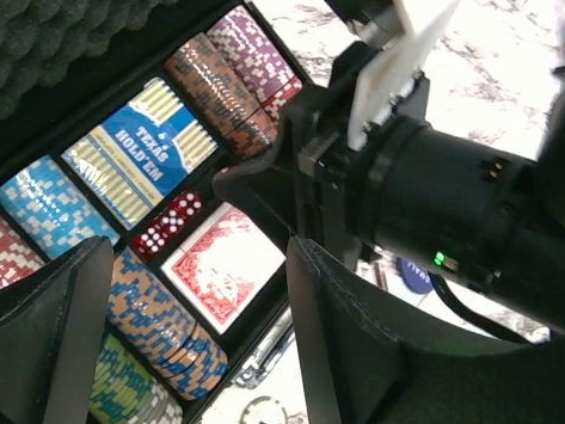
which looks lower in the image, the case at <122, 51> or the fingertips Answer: The fingertips.
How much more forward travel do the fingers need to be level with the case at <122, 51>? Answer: 7.3 in.
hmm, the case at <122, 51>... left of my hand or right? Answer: Left.
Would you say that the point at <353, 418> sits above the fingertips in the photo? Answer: No.
